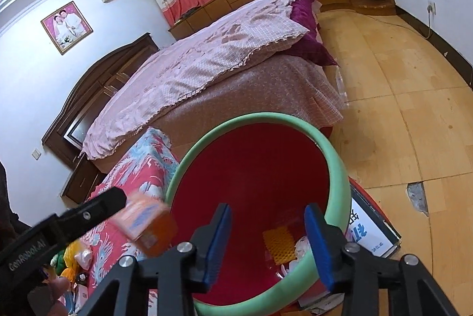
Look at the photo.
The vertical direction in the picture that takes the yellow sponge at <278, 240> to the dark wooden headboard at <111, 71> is up.
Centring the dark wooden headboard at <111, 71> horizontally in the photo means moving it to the right.
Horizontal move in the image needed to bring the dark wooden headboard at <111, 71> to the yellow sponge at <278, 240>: right.
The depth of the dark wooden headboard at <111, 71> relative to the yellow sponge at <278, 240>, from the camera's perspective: farther.
